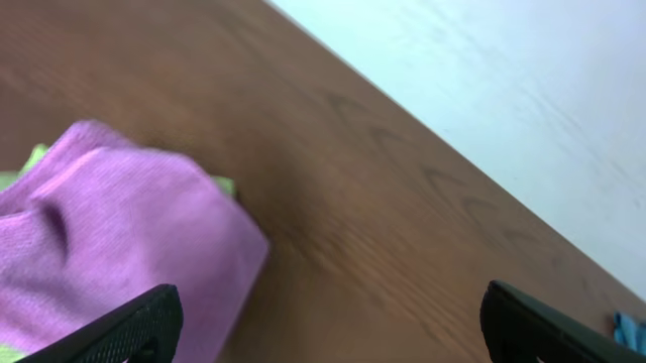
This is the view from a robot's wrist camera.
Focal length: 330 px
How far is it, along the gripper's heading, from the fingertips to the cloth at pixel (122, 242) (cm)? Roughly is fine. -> 9 centimeters
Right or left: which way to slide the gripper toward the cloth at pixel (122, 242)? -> Left
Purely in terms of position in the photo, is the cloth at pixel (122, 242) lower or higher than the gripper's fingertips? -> Higher
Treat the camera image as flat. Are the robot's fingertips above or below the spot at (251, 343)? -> Above
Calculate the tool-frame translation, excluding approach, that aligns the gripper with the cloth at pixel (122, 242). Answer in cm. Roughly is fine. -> Left: 12 centimeters; down: 4 centimeters
